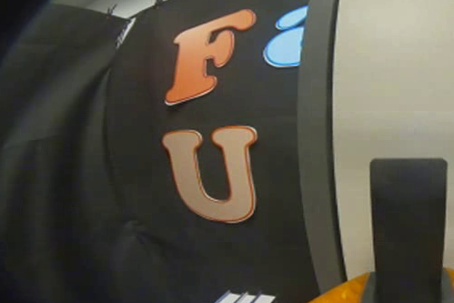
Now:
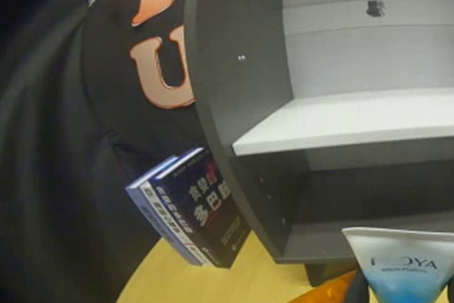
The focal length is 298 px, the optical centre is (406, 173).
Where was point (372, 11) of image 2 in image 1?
out of view
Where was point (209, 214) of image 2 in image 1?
out of view
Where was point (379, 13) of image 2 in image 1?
out of view
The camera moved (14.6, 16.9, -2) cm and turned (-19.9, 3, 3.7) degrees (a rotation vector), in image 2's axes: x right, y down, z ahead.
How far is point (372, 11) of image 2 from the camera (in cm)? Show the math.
Match in image 1: out of view, so can't triangulate
Estimated depth ≈ 50.2 cm
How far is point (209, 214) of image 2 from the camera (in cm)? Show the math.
Match in image 1: out of view, so can't triangulate
Estimated depth ≈ 46.6 cm
